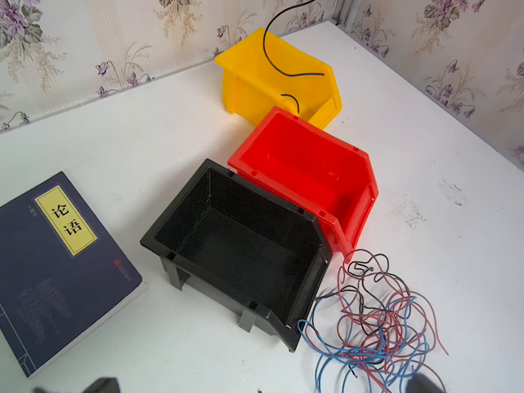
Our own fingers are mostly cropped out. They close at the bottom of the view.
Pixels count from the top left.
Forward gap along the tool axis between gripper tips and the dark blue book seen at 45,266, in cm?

20.7 centimetres

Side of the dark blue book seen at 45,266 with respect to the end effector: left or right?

Left

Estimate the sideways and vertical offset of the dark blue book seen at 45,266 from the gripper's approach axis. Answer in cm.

23.6 centimetres to the left and 10.1 centimetres down

